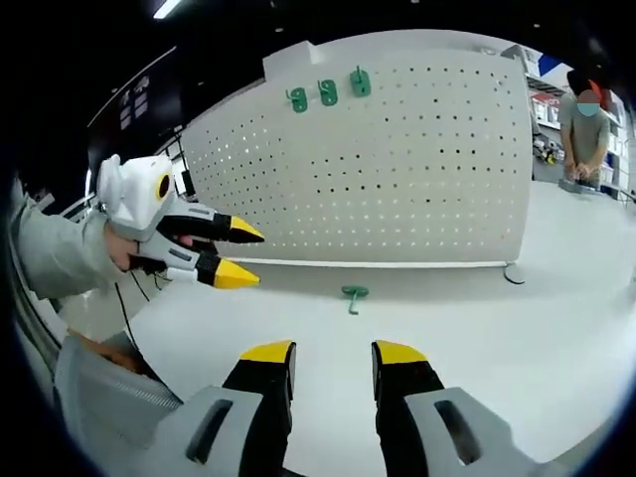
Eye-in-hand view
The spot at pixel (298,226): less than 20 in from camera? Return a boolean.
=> True
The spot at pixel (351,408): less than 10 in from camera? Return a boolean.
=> True
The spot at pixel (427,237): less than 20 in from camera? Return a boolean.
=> True
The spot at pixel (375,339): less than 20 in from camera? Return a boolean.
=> True
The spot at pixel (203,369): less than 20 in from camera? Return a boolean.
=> True
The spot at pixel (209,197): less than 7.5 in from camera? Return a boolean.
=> False
